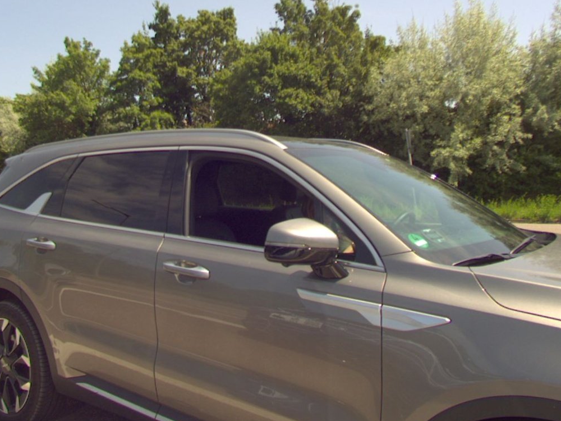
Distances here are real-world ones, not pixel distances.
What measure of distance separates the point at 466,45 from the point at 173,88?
1407 cm

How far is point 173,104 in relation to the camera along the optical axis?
31385 mm

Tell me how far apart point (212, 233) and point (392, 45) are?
22374 mm

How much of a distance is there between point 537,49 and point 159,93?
57.4 ft

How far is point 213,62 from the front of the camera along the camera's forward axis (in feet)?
101

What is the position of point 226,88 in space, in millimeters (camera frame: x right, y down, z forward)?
(-2282, -5013, 23346)

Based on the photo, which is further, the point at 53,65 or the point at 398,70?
the point at 53,65

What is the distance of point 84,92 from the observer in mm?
31436

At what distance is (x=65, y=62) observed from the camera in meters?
27.8

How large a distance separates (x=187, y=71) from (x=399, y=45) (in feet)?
45.7

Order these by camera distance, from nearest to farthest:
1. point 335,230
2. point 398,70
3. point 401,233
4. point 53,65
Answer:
point 335,230
point 401,233
point 398,70
point 53,65

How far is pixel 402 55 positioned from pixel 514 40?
481 cm

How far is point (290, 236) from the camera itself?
156 inches

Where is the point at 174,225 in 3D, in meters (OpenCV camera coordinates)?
(-0.78, 0.11, 4.09)

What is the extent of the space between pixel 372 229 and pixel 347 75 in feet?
70.5

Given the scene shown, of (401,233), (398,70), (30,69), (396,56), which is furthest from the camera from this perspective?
(30,69)

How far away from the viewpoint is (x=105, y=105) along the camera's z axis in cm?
3102

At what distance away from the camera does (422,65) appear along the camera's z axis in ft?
73.4

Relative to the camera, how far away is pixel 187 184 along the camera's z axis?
257cm

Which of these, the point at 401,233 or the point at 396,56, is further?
the point at 396,56

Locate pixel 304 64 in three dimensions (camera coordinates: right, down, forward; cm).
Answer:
(110, -654, 2582)

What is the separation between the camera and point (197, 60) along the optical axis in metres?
32.0

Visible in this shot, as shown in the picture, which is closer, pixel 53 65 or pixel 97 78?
pixel 97 78
